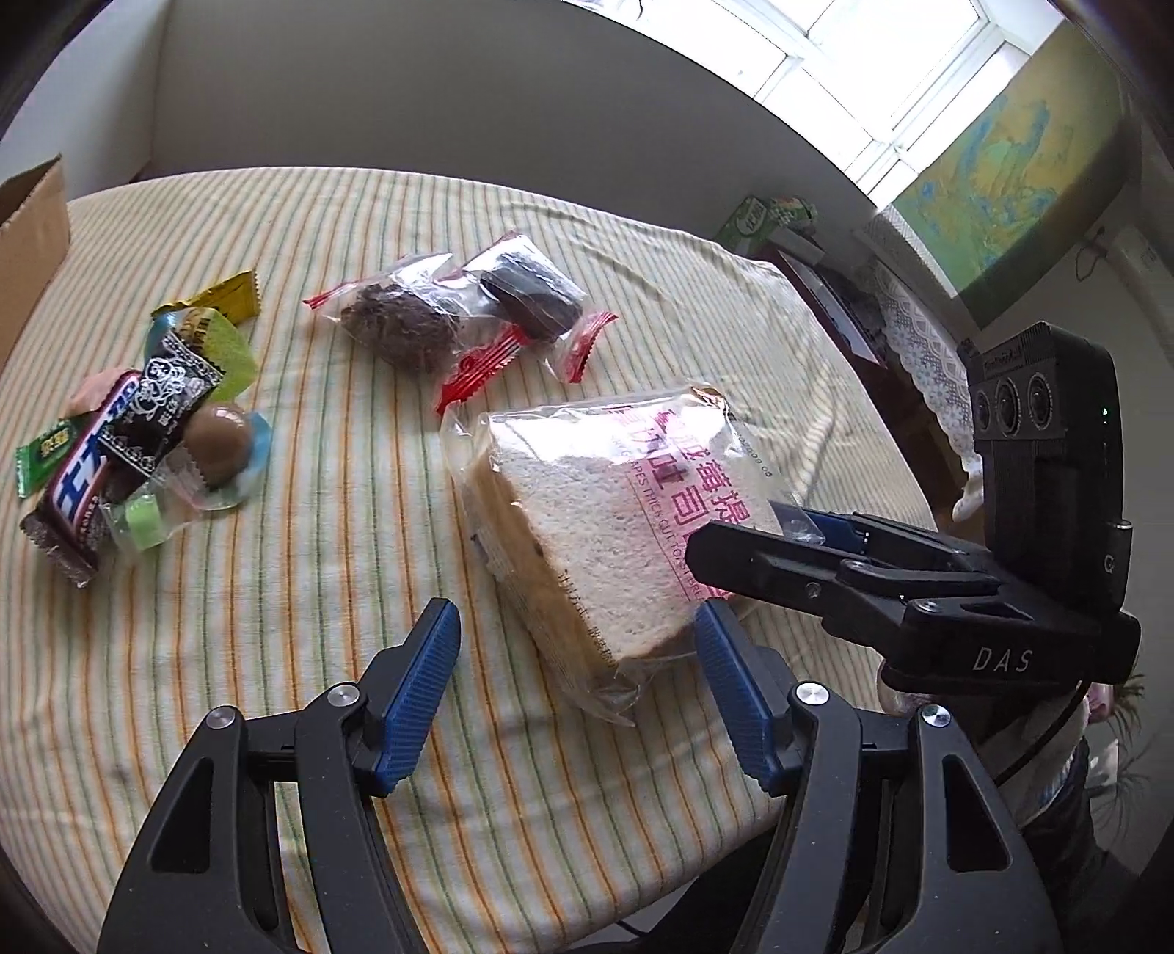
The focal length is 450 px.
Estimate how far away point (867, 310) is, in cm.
89.9
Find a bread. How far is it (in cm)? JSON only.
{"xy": [569, 501], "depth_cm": 12.7}
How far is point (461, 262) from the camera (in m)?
0.215
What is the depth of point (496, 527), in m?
0.128
